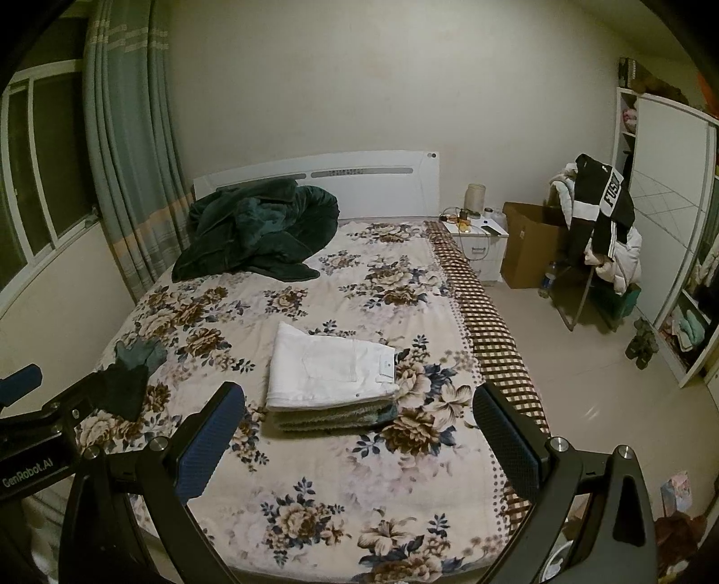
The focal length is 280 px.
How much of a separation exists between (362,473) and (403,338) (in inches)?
19.32

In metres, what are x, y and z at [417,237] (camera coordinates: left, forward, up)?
(-0.365, 1.615, 0.408)

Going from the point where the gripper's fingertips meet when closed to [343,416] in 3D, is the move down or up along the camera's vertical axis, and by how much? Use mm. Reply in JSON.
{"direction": "down", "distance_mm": 235}

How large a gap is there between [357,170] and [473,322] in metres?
1.336

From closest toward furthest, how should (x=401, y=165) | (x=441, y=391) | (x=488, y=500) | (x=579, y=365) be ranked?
1. (x=488, y=500)
2. (x=441, y=391)
3. (x=579, y=365)
4. (x=401, y=165)

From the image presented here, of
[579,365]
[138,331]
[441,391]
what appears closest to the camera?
[441,391]

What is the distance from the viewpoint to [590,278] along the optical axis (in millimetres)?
1306

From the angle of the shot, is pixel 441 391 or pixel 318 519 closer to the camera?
pixel 318 519

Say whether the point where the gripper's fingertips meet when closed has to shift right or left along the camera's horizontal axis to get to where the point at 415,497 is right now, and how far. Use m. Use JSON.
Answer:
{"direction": "right", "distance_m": 0.140}

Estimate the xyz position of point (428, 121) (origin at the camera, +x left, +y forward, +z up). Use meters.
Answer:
(-0.491, 1.560, 1.270)

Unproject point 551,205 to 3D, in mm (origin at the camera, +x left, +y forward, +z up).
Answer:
(-1602, 1759, 827)

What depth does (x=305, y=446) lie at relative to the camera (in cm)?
66.6

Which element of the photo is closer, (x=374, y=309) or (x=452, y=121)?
(x=374, y=309)

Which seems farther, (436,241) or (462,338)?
(436,241)

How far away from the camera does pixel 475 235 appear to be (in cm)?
173.4

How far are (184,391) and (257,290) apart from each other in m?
0.597

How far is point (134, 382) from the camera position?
747 millimetres

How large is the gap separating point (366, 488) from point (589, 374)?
162.3 centimetres

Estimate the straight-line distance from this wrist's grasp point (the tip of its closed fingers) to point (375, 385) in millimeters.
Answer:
556

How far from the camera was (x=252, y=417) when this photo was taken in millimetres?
732

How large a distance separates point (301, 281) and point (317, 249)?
31.9cm

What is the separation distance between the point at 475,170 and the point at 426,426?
6.096ft

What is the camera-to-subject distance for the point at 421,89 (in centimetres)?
141.7

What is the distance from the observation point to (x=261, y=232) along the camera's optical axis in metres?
1.310

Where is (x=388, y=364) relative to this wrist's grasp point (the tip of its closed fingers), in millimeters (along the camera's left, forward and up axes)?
(-83, 595, -121)

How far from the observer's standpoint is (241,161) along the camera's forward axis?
67.96 inches

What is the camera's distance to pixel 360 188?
1.815 meters
